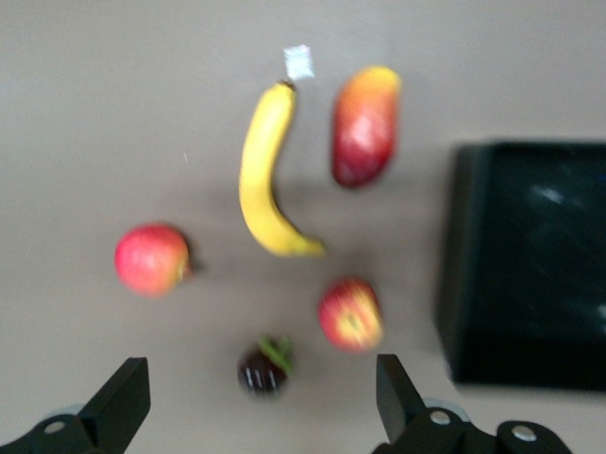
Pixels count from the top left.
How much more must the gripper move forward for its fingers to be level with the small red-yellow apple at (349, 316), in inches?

9.4 inches

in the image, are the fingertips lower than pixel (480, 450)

No

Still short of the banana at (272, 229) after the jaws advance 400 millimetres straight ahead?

No

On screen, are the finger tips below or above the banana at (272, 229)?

Below

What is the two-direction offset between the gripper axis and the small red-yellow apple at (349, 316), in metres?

Right by 0.073 metres, down by 0.062 metres

